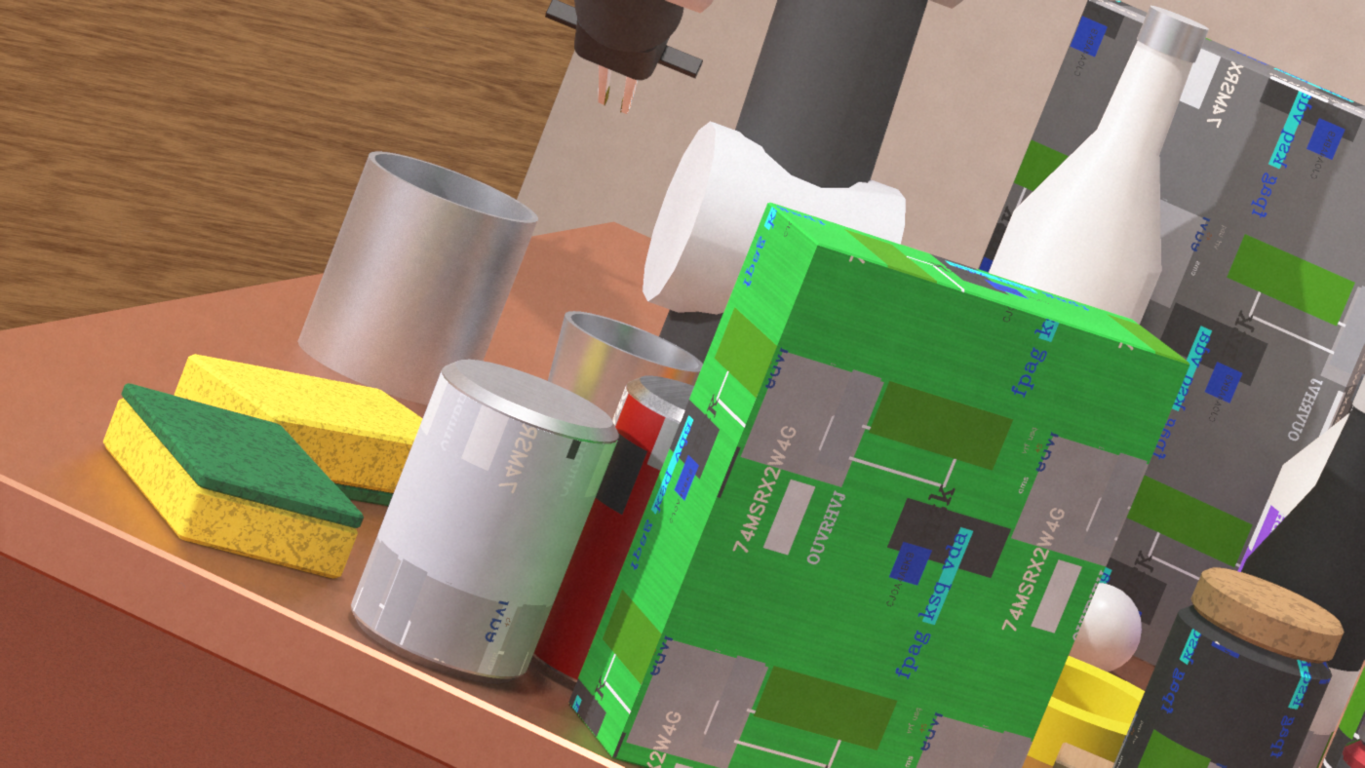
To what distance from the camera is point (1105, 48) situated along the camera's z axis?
246.5 centimetres

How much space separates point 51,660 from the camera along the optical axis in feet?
15.279

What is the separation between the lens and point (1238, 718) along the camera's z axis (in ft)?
6.451

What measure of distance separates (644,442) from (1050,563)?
0.548ft

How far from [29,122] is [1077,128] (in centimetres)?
313.7

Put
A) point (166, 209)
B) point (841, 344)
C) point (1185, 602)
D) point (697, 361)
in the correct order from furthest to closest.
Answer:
1. point (166, 209)
2. point (1185, 602)
3. point (697, 361)
4. point (841, 344)

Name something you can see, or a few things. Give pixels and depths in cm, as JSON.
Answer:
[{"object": "jar", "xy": [1234, 678], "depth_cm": 196.4}, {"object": "can", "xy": [484, 521], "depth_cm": 195.2}]

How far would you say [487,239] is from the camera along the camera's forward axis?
2.397m

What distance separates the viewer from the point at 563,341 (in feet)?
7.476

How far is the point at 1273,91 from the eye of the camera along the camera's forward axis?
7.994 ft

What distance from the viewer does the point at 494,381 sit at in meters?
1.973

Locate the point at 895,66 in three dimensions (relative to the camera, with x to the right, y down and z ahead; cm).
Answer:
(10.1, -15.1, 240.3)

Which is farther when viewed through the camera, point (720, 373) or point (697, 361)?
point (697, 361)

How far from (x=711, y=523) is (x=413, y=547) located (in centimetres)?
12.2

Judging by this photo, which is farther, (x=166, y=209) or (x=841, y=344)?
(x=166, y=209)

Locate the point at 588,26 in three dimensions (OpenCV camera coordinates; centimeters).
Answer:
(-5.2, -19.7, 278.7)

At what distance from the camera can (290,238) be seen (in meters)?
5.808

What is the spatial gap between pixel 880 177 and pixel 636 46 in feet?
9.497
